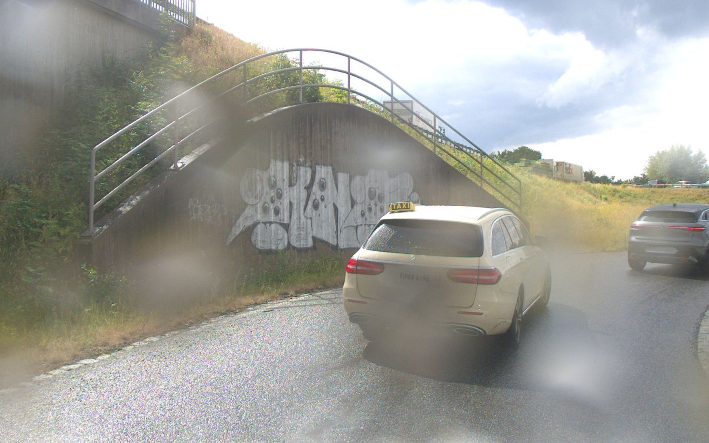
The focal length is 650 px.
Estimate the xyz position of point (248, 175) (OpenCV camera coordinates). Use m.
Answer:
(-2.12, -0.87, 12.92)

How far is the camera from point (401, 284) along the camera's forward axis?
649 centimetres

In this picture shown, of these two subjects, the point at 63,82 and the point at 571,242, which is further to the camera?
the point at 571,242

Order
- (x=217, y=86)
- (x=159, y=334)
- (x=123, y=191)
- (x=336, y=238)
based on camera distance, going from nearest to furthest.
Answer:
(x=159, y=334) → (x=123, y=191) → (x=217, y=86) → (x=336, y=238)

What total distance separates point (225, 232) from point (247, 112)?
2.62 metres

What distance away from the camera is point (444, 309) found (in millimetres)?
6239

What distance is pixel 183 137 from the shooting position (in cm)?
1310

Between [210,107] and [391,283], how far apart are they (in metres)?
8.86

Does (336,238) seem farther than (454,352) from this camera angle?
Yes

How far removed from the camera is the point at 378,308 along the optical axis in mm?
6485

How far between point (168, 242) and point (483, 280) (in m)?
6.45

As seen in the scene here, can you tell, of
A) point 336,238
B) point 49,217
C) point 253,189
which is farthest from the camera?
point 336,238

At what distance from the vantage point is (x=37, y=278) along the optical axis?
8387mm

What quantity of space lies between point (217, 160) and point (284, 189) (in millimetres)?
2077

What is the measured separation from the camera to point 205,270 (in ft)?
37.9

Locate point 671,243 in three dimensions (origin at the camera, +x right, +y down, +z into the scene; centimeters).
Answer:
(684, 45, 1400)

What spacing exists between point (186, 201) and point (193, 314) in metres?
3.27

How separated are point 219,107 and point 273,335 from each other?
7.81m

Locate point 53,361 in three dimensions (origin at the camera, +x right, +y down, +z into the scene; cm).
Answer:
(-287, 127, 620)

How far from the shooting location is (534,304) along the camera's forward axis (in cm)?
815

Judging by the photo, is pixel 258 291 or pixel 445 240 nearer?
pixel 445 240

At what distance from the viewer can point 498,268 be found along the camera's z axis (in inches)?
248

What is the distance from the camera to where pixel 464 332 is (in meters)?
6.15
